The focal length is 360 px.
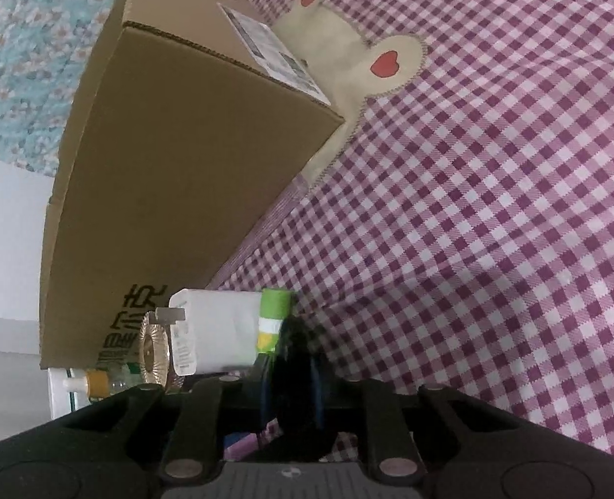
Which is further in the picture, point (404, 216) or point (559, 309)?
point (404, 216)

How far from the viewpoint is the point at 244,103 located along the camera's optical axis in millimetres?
141

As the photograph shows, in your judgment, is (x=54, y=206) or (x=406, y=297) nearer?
(x=406, y=297)

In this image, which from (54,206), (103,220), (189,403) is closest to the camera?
(189,403)

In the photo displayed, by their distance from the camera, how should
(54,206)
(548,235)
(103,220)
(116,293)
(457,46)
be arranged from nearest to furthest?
(548,235), (457,46), (103,220), (116,293), (54,206)

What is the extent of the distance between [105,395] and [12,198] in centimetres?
98.8

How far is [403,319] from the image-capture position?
0.13 m

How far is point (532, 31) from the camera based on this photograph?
0.10 m

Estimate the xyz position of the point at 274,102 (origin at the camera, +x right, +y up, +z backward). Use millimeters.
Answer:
(-13, 62, -146)

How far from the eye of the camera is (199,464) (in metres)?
0.05

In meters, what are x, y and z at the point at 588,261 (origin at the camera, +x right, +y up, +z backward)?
(0.084, -0.002, -0.086)

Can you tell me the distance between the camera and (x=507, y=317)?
104 mm

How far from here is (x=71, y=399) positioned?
215 millimetres

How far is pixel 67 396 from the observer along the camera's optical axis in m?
0.21

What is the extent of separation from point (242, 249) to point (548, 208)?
16.6 centimetres

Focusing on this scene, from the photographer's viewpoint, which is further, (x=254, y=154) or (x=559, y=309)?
(x=254, y=154)

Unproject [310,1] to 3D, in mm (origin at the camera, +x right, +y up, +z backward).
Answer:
(4, 167, -206)

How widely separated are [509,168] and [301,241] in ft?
0.34

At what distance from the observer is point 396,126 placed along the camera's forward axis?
14.6cm

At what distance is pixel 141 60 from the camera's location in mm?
107

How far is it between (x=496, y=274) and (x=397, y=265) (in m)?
0.04

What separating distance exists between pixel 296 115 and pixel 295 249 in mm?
65

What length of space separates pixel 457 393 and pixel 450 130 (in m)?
0.09
